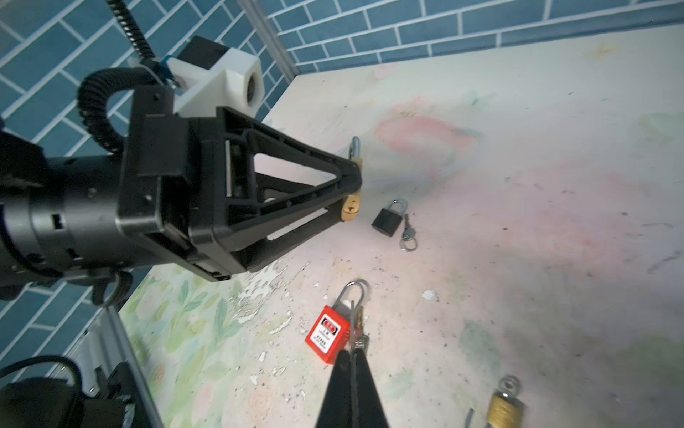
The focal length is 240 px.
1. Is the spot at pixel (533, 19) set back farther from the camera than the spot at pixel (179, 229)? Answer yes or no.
Yes.
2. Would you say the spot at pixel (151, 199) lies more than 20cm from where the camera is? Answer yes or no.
No.
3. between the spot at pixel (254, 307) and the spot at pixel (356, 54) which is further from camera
The spot at pixel (356, 54).
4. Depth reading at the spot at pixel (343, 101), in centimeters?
52.8cm.
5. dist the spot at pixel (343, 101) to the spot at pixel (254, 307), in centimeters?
42.5cm.
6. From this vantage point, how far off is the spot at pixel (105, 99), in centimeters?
12.0cm.
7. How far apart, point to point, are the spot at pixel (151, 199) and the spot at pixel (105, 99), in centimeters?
7.9cm.
